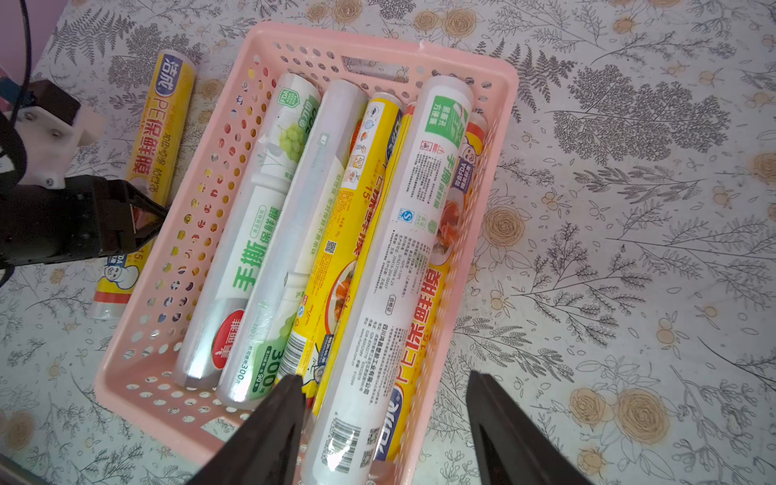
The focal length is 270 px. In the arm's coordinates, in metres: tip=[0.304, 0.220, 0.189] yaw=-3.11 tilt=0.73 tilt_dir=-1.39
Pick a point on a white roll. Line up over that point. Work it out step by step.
White roll: at (403, 251)
Where the gripper would land: (405, 350)
Offset right in the image ≈ 0.001 m
Offset up in the image ≈ 0.069 m
Image right, in the arm's axes = (cos(yaw), sin(yaw)) = (cos(-3.11), sin(-3.11)) = (-1.000, -0.032)
Image up, in the arm's axes = (-sin(yaw), cos(yaw)) = (0.032, -1.000)
Move = offset right · image right + offset up · image up = 0.001 · (-1.000, -0.032) + 0.069 · (0.032, -1.000) = (0.001, -0.069) m
Target = tip + move = (0.304, 0.220) + (0.001, -0.069) = (0.305, 0.151) m
Distance to move = √(0.001² + (-0.069)²) = 0.069 m
Lined up before the move (within 0.02 m)? 0.069 ≥ 0.02, so no
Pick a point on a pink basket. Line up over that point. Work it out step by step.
Pink basket: at (458, 279)
Where the gripper would land: (405, 350)
Offset right in the image ≈ 0.041 m
Offset up in the image ≈ 0.049 m
Image right, in the arm's axes = (cos(yaw), sin(yaw)) = (cos(-3.11), sin(-3.11)) = (-1.000, -0.032)
Image up, in the arm's axes = (-sin(yaw), cos(yaw)) = (0.032, -1.000)
Move = offset right · image right + offset up · image up = 0.041 · (-1.000, -0.032) + 0.049 · (0.032, -1.000) = (-0.039, -0.050) m
Target = tip + move = (0.304, 0.220) + (-0.039, -0.050) = (0.265, 0.170) m
Distance to move = √((-0.039)² + (-0.050)²) = 0.063 m
Lined up before the move (within 0.02 m)? 0.063 ≥ 0.02, so no
